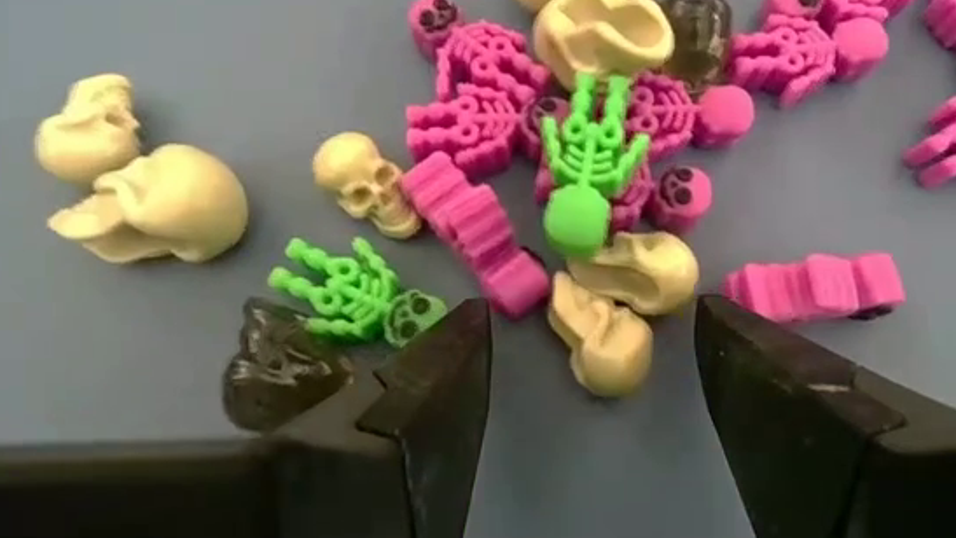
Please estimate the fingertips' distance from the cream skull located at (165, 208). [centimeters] 8.1 centimeters
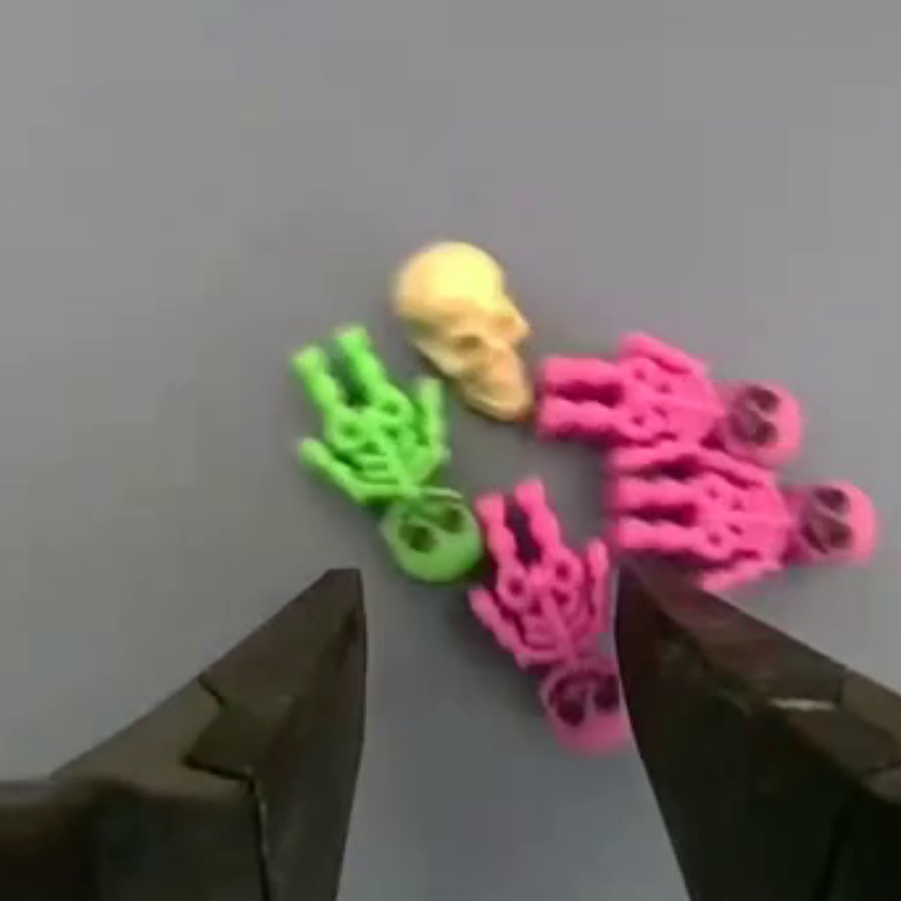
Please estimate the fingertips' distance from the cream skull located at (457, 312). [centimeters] 4.0 centimeters
